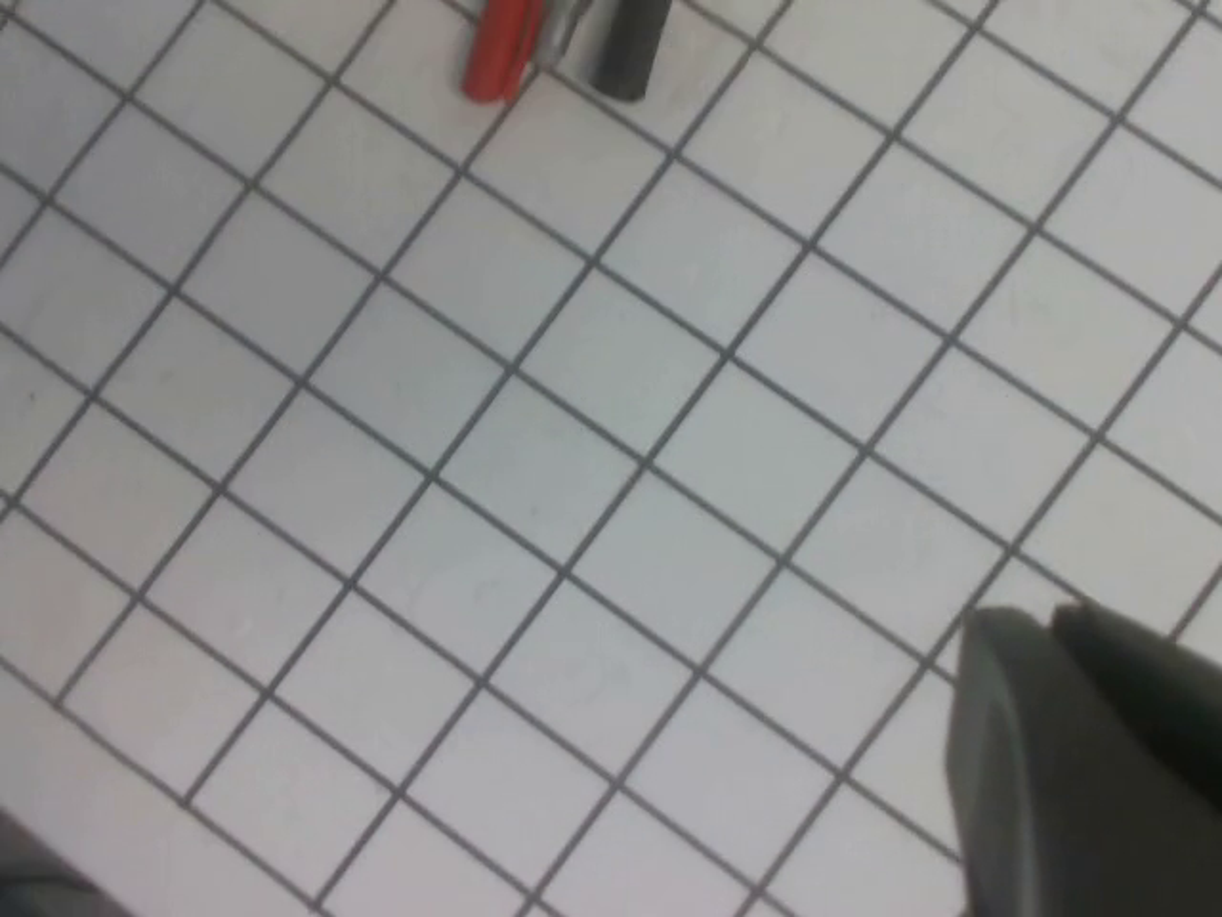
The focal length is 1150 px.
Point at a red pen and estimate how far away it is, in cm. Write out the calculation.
Position in the image: (501, 48)
Opposite edges: (474, 40), (530, 58)
Size in the image = √((530 − 474)² + (58 − 40)²) = 59 px
Actual size ≈ 1.8 cm
Distance = focal length × actual size ÷ size in the image = 1150 × 1.8 ÷ 59 = 35.1 cm
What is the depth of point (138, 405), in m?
0.357
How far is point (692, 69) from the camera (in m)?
0.352
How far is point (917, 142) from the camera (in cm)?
34.5
